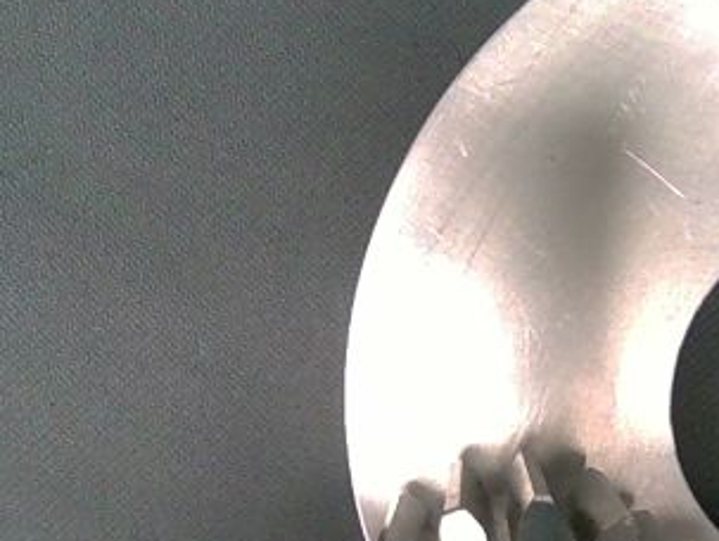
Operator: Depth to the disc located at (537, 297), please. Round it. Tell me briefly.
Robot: The depth of the disc located at (537, 297) is 12cm.
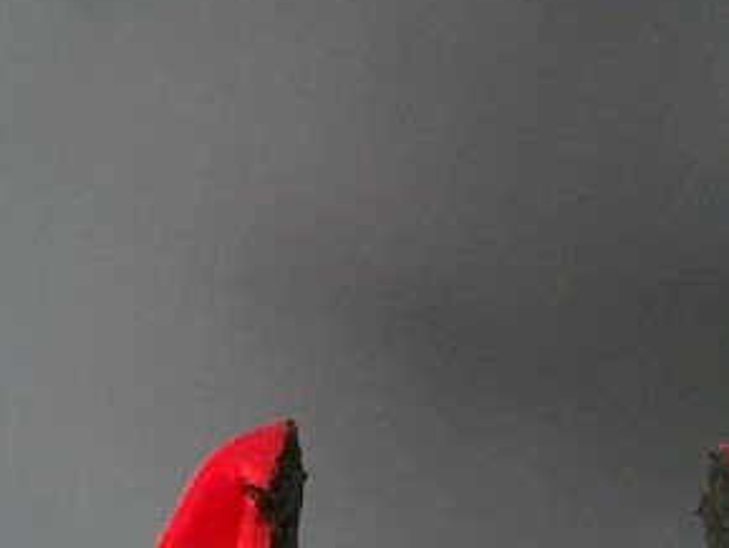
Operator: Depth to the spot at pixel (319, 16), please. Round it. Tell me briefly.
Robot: The depth of the spot at pixel (319, 16) is 16cm.
